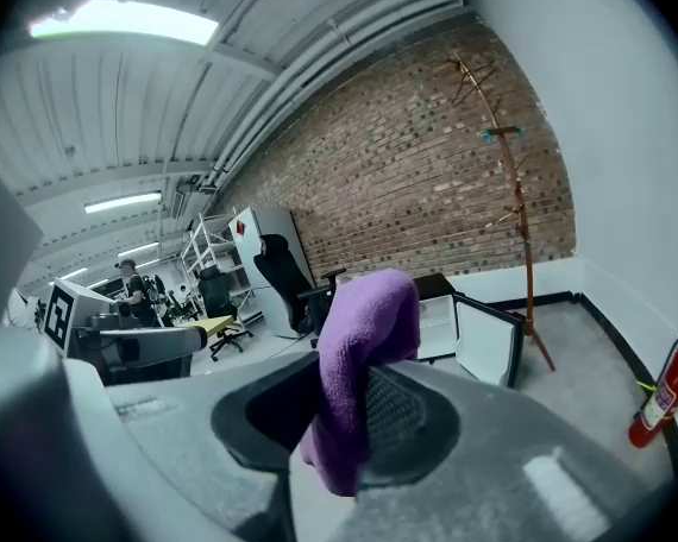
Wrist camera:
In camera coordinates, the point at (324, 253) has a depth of 206cm.
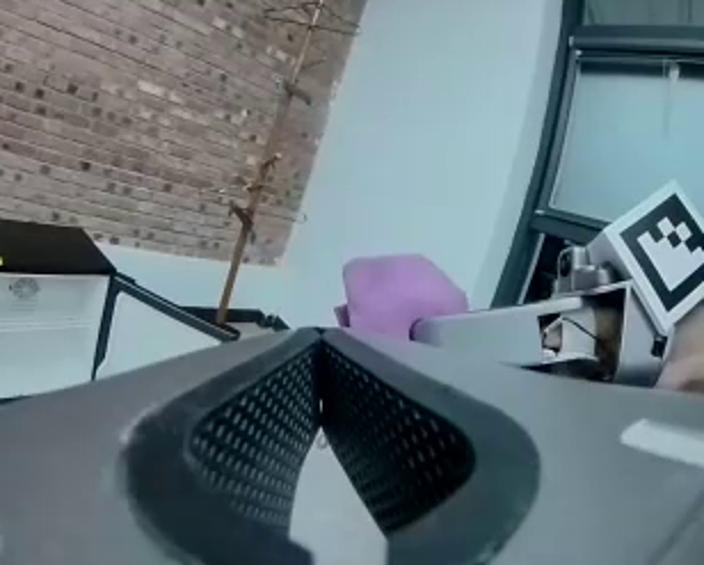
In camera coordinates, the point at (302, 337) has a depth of 11cm.
